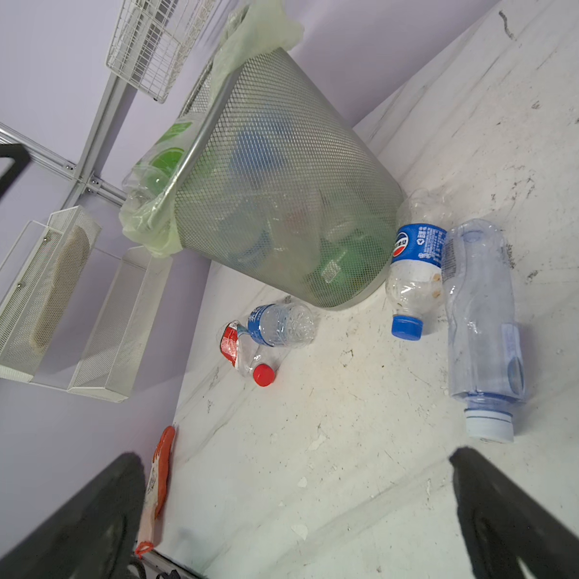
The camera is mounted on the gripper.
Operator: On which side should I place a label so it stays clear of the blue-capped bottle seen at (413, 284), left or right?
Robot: left
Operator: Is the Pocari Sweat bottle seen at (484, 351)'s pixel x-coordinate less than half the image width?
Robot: no
